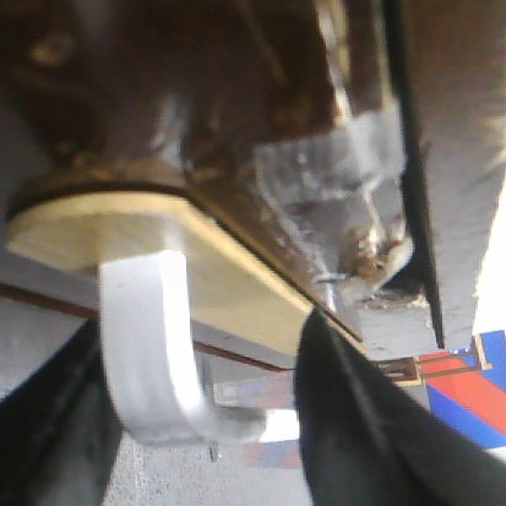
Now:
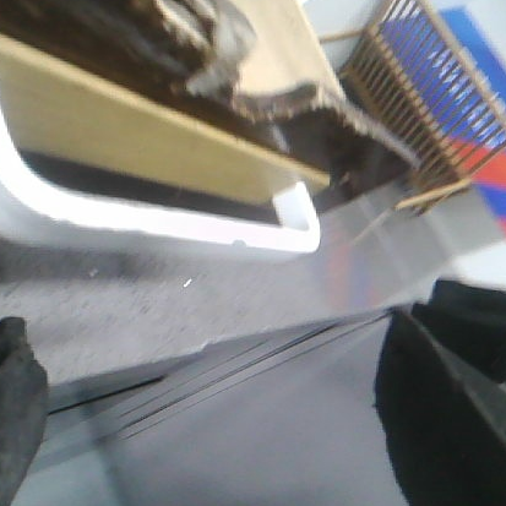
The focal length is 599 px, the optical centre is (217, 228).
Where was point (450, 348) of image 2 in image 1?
out of view
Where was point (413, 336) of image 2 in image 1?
on the gripper
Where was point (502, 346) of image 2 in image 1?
out of view
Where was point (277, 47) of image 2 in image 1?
hidden
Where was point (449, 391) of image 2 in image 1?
on the gripper
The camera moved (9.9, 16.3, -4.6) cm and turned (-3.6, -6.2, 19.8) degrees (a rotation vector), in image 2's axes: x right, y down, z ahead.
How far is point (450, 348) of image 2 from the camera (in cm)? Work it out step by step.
Match in image 1: out of view, so can't triangulate
Depth ~ 41.5 cm
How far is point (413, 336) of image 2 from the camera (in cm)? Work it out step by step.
Match in image 1: it moves with the camera, so can't triangulate
Depth ~ 9.8 cm
